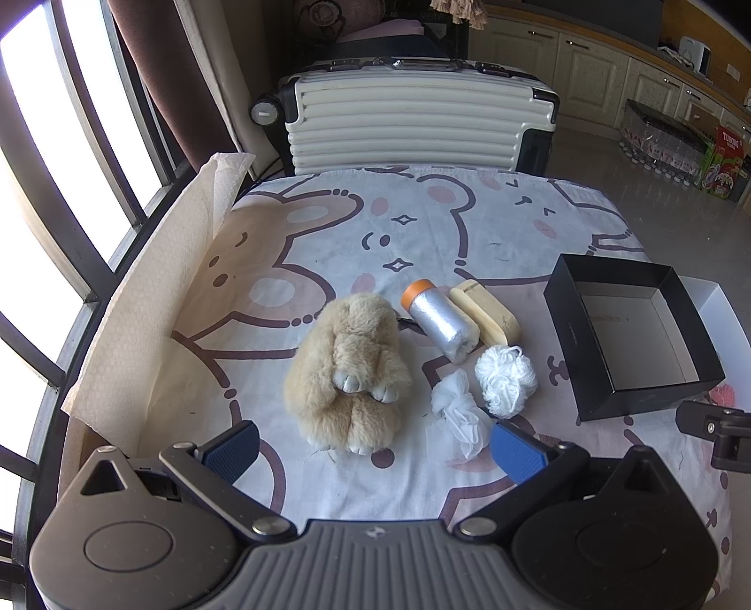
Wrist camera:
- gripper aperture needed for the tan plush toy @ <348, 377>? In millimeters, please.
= 105
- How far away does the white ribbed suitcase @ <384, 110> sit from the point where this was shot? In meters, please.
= 0.50
